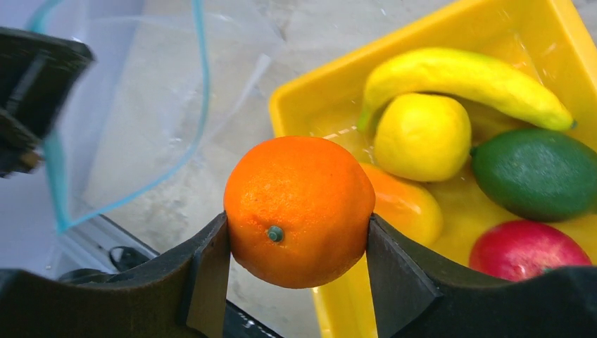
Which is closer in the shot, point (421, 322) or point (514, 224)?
point (421, 322)

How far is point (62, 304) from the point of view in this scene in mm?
44

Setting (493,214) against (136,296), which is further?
(493,214)

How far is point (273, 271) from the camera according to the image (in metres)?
0.123

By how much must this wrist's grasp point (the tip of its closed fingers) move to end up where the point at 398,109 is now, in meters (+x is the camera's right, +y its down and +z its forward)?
(0.077, -0.077, 0.097)

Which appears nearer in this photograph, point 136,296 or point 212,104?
point 136,296

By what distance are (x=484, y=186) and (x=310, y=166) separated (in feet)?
0.595

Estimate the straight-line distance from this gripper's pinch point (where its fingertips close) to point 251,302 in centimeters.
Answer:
25.4

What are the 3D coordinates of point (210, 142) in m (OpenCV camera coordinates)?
(-0.129, -0.042, 0.418)

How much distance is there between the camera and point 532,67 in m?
0.264

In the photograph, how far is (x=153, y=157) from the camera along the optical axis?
0.464m

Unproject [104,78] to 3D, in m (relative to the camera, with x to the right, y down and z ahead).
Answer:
(-0.347, -0.164, 0.526)

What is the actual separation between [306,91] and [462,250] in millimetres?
206

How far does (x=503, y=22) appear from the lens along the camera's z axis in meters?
0.258

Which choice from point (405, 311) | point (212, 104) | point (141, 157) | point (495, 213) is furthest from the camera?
point (141, 157)

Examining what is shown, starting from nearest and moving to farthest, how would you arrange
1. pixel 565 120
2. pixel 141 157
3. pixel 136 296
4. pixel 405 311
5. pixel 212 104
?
1. pixel 136 296
2. pixel 405 311
3. pixel 565 120
4. pixel 212 104
5. pixel 141 157

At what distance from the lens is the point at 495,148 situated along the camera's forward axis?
0.230 meters

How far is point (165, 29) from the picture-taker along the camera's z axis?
0.488 m

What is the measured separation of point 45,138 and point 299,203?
0.156m

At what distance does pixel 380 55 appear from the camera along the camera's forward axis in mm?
271

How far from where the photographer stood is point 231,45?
0.423 meters

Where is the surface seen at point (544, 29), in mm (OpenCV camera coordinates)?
(184, -110, 231)

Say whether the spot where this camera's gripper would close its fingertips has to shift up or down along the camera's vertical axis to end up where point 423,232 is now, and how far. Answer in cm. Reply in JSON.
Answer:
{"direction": "down", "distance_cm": 2.3}

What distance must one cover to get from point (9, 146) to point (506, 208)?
0.311 m

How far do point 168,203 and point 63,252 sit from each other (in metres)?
0.258

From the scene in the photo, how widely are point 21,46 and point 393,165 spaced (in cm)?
25.0

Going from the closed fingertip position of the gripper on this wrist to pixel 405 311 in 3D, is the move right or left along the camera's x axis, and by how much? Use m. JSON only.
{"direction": "right", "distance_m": 0.032}
